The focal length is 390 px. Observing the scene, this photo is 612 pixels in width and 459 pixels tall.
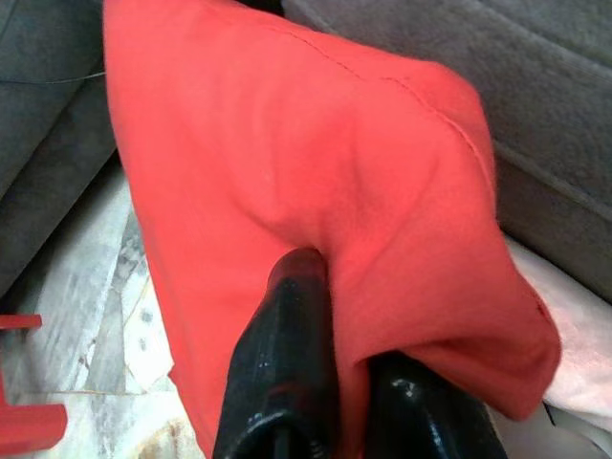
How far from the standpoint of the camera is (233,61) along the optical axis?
0.427 ft

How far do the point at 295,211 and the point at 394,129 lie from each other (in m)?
0.031

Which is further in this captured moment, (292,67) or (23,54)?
(23,54)

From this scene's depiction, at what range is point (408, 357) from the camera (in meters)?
0.058

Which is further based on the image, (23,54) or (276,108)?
(23,54)

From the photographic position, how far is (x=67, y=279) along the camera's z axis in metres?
0.927

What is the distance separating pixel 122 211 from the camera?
0.890 metres

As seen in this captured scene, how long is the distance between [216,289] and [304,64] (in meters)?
0.075

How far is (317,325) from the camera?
6.1cm

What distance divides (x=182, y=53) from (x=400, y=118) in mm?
128

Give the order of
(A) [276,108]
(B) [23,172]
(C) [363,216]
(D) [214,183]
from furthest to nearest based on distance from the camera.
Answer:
(B) [23,172]
(D) [214,183]
(A) [276,108]
(C) [363,216]

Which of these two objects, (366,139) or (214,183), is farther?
(214,183)

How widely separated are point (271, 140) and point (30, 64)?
71.4 centimetres

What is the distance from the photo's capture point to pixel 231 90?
0.123 meters

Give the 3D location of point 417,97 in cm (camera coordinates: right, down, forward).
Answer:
(2.1, -2.4, 7.2)

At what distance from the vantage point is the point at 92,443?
72.0 centimetres

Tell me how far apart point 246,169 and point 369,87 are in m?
0.043

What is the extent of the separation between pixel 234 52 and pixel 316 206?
8.0cm

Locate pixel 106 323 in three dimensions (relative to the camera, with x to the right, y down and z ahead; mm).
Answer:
(-412, 206, 798)

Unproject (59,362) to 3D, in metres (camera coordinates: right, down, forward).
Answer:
(-0.538, 0.304, 0.843)

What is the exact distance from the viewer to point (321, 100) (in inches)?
3.47

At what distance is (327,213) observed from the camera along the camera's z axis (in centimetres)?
8.0

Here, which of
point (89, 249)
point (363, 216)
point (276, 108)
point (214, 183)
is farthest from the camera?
point (89, 249)
